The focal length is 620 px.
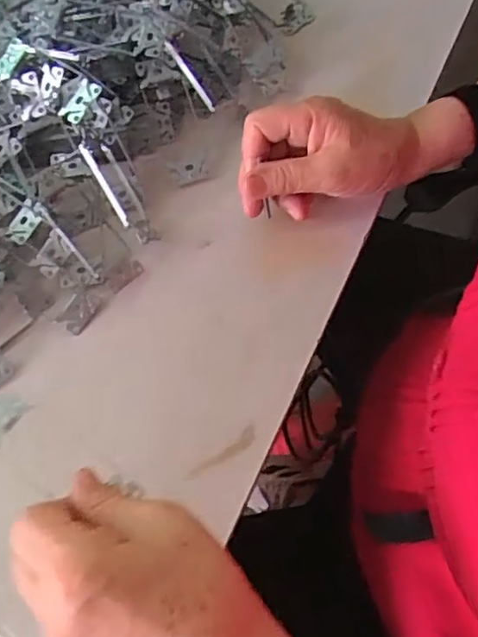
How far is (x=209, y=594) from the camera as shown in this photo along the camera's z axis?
0.27 m

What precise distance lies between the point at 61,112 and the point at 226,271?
17.2 cm

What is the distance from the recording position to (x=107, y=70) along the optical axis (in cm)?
48.0

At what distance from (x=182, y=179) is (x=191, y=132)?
0.04m

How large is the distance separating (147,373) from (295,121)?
0.682ft

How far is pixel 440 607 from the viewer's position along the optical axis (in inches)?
17.09

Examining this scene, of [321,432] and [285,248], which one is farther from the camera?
[321,432]

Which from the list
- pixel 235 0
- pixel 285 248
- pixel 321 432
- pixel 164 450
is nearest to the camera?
pixel 164 450

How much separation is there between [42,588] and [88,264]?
239 mm

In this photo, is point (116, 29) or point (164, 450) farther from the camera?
point (116, 29)

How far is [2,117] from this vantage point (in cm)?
45.8

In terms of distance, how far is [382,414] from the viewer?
1.634 ft

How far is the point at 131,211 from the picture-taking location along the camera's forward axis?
486 millimetres

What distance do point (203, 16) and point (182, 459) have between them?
1.192ft

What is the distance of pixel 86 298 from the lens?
0.46 m

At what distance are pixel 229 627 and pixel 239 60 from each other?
0.42 metres

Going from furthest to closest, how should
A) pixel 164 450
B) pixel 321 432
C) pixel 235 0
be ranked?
pixel 321 432 > pixel 235 0 > pixel 164 450

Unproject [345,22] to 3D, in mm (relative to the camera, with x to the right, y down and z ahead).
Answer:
(96, -265, 536)

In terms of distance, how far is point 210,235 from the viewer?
475 millimetres

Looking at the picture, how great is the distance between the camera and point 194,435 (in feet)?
1.41

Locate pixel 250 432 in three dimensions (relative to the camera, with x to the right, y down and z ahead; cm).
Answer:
(0.7, 7.6, 42.5)

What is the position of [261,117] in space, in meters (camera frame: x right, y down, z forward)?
(0.016, -0.142, 0.425)
